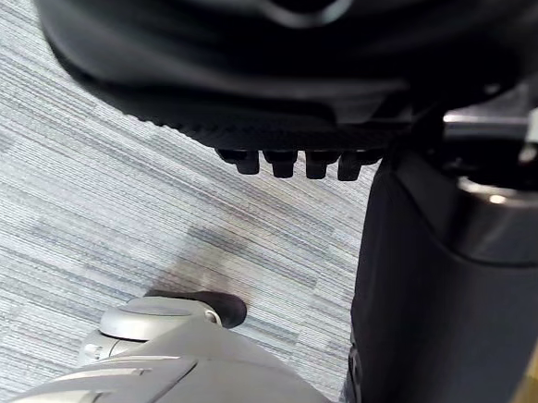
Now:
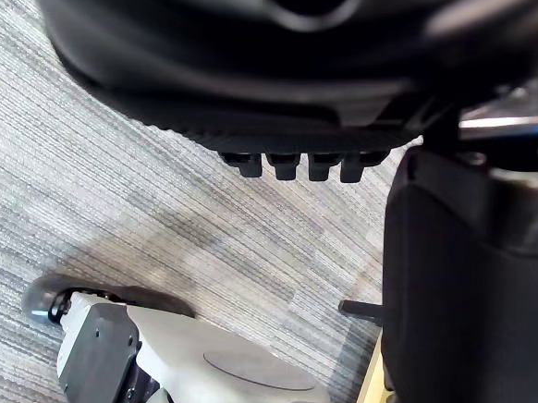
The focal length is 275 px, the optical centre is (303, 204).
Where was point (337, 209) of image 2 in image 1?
[344, 209]
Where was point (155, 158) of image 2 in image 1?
[200, 200]
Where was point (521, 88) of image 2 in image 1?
moved
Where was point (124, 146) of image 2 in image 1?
[178, 196]
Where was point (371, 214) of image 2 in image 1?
hidden
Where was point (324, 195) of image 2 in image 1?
[329, 201]
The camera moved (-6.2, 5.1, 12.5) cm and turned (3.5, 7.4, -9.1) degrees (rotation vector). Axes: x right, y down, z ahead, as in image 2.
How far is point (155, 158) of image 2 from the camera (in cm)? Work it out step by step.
In image 1: (200, 200)
Lens distortion: small
With the camera's turn undone = (200, 200) rotated by (-3.5, -7.4, 9.1) degrees = (158, 197)
Disparity in y = 197 - 158 = 39 px
Pixels from centre = 197 - 204 = -7 px
Depth = (focal length * move down - pixels from centre * move ahead) / disparity = (275 * 5.1 - (-7) * 12.5) / 39 = (1402.5 - (-87.5)) / 39 = 1490 / 39 = 38.2 cm
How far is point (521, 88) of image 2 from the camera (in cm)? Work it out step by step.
In image 1: it moved, so can't triangulate
Depth ~ 4.7 cm
